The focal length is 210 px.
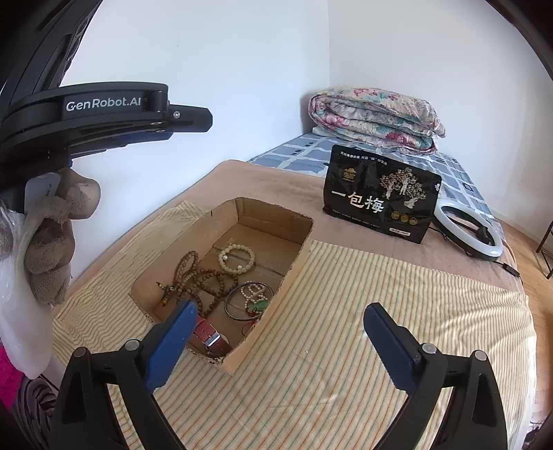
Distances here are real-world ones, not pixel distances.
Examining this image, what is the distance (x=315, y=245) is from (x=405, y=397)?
0.290 meters

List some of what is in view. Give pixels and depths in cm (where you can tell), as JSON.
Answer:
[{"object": "cardboard box", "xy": [296, 260]}, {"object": "black bag", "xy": [380, 197], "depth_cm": 38.1}, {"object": "brown bead string", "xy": [200, 282]}, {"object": "bangle", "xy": [250, 299]}, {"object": "red watch", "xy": [212, 341], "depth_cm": 19.1}, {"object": "pale bead bracelet", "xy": [237, 257]}]

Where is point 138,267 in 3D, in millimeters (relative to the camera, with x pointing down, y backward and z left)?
(49, -339, 267)

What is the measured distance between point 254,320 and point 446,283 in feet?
1.097

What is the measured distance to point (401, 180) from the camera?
345 millimetres

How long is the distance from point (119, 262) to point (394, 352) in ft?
1.537

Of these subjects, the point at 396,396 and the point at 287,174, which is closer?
the point at 396,396

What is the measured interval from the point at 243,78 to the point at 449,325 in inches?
34.24

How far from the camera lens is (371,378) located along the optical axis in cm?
19.8

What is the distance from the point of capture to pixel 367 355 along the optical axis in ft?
0.729

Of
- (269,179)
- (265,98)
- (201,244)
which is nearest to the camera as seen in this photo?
(201,244)

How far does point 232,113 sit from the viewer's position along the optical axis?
61.5 cm

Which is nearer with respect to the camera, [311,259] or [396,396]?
[396,396]

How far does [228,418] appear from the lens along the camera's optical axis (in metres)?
0.170

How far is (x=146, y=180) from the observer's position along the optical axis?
1.458 ft

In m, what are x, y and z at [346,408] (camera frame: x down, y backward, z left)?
(0.187, -0.175, -0.077)

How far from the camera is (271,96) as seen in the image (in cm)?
75.6

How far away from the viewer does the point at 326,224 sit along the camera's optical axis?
42.7 centimetres
